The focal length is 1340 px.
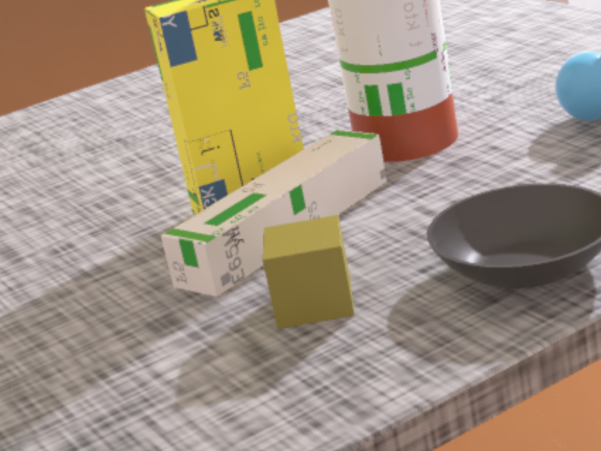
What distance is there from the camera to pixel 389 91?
105.8 cm

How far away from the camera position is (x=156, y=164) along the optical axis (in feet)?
3.870

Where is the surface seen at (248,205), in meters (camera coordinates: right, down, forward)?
(-0.037, -0.014, 0.947)

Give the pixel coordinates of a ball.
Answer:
(590, 85)

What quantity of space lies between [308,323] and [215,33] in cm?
24.5

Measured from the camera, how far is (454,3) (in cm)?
148.3

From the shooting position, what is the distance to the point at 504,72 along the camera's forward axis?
1.237 metres

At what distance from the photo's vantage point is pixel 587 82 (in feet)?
3.453

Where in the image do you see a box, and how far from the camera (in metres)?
(272, 200), 0.949 metres

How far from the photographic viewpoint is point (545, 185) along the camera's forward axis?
0.907m

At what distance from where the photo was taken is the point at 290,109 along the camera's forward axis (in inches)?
40.15

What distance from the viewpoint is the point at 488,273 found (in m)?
0.817

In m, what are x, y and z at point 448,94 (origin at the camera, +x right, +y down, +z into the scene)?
(0.121, -0.107, 1.085)

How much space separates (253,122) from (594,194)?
0.892 ft

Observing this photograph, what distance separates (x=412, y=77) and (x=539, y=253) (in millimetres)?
234
